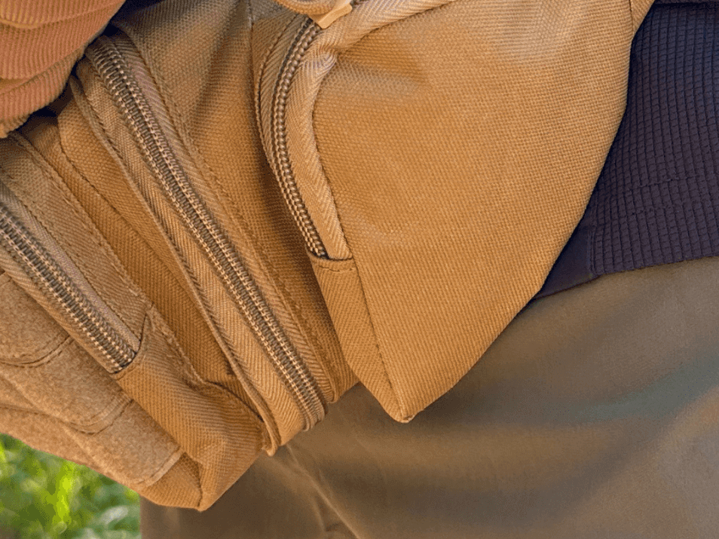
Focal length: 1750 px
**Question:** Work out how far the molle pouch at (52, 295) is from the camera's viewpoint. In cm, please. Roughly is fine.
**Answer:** ~47cm

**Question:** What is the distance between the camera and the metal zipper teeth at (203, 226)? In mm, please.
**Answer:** ~461mm

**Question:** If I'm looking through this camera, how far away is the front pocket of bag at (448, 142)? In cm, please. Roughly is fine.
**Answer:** ~42cm

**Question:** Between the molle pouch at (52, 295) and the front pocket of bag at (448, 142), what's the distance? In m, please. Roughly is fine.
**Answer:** ~0.12m

